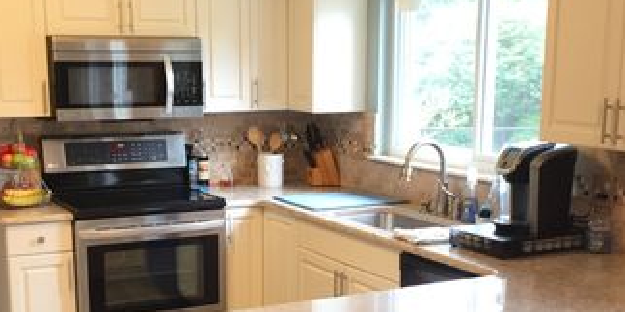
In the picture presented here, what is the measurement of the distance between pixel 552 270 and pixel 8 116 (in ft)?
8.44

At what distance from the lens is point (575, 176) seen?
10.4ft

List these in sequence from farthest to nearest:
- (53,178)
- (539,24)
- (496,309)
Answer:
1. (53,178)
2. (539,24)
3. (496,309)

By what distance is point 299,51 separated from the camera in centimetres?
444

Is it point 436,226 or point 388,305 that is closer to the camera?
point 388,305

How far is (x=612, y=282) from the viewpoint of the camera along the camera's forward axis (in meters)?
2.61

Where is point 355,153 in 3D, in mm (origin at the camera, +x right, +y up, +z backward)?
(237, 15, -4574)

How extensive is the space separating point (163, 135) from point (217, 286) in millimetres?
874

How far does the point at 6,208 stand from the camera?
389 cm

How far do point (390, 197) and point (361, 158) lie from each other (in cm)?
38

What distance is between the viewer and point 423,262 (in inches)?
121

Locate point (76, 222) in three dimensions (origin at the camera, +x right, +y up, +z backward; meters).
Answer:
(-1.06, -0.30, -3.78)

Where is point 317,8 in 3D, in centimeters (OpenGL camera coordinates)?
(3, 75, -428)

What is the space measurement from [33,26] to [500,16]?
7.01 ft

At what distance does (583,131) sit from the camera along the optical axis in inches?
109

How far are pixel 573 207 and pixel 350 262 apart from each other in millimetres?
952

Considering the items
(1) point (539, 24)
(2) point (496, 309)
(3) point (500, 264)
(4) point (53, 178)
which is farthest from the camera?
(4) point (53, 178)

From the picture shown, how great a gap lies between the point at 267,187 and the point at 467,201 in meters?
1.39

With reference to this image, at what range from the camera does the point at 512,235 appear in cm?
294

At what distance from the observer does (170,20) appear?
4251 mm

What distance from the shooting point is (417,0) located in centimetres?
339

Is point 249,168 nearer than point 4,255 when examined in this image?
No

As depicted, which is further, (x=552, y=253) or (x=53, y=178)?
(x=53, y=178)
